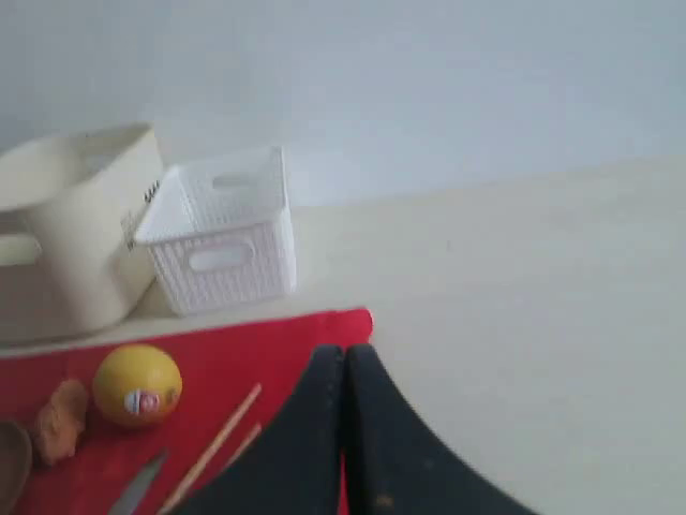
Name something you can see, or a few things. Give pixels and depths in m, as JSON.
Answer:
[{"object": "chopsticks", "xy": [215, 444], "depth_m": 0.374}]

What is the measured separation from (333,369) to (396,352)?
0.343m

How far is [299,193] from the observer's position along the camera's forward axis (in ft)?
2.318

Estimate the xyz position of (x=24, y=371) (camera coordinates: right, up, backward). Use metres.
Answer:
(-0.284, -0.121, -0.479)

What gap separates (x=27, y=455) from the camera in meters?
0.377

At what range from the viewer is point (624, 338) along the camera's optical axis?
411 mm

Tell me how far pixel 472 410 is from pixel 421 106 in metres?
0.395

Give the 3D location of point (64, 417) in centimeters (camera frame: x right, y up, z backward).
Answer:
(-20.5, -13.4, -39.5)

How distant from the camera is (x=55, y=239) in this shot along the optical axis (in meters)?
0.473

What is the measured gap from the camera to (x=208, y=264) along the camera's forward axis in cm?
50.5

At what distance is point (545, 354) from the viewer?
0.408 metres

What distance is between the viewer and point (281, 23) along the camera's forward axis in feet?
1.985

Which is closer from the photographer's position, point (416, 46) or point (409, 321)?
point (409, 321)

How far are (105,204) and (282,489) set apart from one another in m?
0.493

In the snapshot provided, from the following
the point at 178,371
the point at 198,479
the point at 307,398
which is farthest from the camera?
the point at 178,371

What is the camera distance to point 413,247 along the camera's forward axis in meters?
0.581

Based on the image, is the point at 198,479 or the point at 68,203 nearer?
the point at 198,479

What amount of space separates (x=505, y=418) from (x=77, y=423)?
1.017 ft
